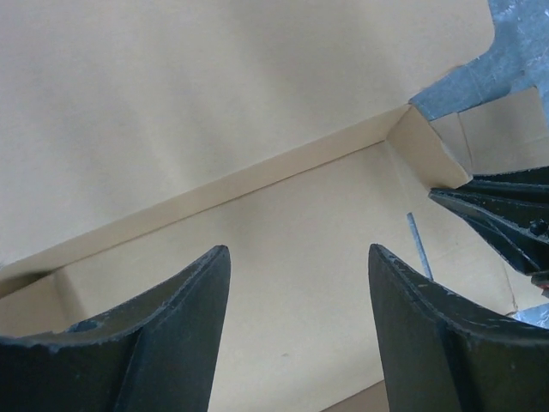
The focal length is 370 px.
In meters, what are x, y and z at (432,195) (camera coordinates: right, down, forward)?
(0.107, -0.007, 0.242)

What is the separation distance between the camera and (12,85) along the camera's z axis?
0.189 meters

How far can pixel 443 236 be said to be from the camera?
0.935ft

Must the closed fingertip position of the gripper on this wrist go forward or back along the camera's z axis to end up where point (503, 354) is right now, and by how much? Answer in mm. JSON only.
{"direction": "back", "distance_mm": 102}

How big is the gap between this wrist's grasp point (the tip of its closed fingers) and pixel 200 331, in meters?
0.056

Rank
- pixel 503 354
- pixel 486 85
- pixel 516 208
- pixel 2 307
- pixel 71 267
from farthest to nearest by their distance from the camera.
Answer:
1. pixel 486 85
2. pixel 71 267
3. pixel 2 307
4. pixel 516 208
5. pixel 503 354

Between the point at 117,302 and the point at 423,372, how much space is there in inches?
9.10

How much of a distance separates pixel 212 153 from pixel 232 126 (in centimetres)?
1.8

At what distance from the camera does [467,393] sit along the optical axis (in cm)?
5.8

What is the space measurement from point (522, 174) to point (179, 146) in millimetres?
188

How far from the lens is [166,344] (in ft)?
0.264

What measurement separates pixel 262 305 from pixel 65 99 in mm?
177

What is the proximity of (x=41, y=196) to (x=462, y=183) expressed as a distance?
23.6cm

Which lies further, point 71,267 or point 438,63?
point 71,267

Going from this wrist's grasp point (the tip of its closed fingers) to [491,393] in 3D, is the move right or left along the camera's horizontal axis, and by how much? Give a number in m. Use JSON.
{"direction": "right", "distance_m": 0.023}

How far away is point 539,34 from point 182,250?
12.81 inches

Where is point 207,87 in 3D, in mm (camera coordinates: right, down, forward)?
(-35, -63, 200)

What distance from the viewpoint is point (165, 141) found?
0.657 feet

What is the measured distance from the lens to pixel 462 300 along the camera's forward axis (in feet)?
0.282

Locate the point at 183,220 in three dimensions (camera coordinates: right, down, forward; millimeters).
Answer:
(-62, 10, 261)

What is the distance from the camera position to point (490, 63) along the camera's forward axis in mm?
278

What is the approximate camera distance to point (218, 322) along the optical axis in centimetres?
12.6

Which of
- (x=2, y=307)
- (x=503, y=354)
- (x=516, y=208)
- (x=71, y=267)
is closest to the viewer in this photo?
(x=503, y=354)

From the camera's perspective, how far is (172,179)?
20.2 cm

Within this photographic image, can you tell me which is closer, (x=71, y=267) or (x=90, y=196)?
(x=90, y=196)

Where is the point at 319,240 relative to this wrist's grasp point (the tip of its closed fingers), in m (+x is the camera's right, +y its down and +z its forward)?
(0.024, 0.007, 0.125)

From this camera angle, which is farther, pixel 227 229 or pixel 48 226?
pixel 227 229
